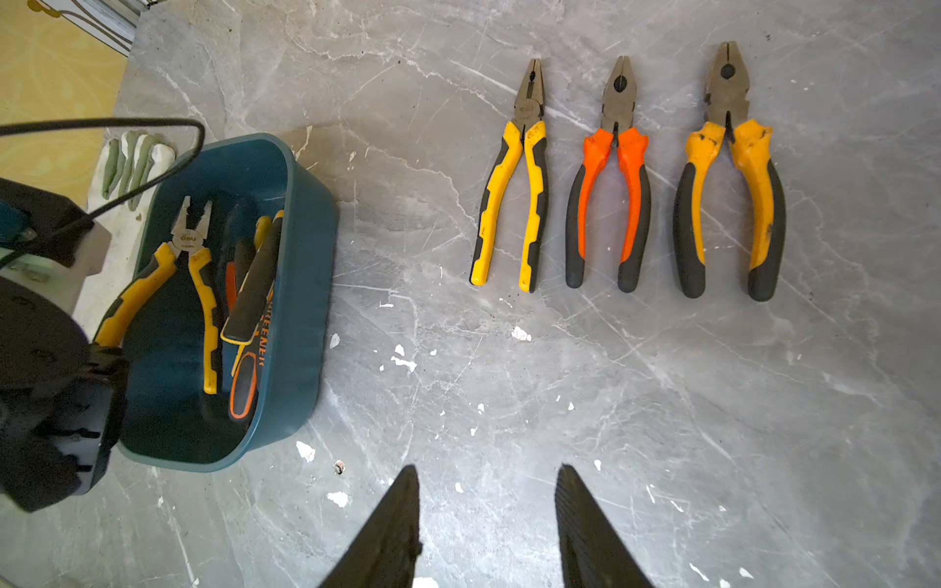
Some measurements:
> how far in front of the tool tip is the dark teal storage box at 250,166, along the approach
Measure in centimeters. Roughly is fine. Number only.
25
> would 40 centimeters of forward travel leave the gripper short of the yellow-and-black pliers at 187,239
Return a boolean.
False
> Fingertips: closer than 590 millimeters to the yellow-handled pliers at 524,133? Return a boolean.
True
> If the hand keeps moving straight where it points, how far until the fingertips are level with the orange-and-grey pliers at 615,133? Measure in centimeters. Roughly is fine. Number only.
21
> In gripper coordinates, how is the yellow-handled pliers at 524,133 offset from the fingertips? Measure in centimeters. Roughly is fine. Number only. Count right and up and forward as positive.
(3, 8, 23)
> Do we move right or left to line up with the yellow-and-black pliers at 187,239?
left
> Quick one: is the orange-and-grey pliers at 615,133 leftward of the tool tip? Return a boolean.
False
